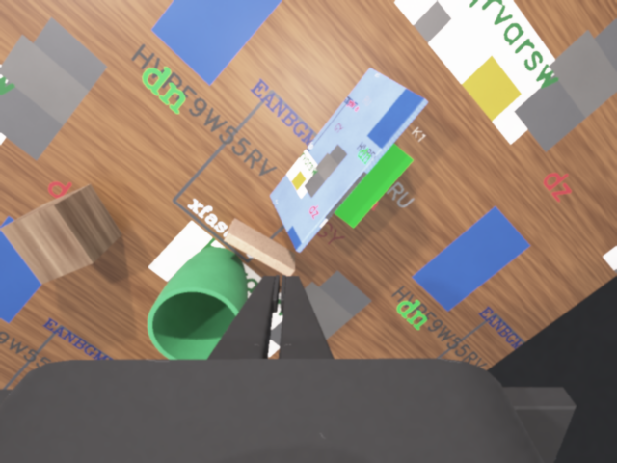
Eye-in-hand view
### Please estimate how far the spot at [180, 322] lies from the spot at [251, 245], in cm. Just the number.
7.8

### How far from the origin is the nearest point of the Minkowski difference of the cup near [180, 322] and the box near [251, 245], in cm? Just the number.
1.4

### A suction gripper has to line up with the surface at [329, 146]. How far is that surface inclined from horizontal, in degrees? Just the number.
69

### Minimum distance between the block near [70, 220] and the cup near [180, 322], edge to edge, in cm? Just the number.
4.9

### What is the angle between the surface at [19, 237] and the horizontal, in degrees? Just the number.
0

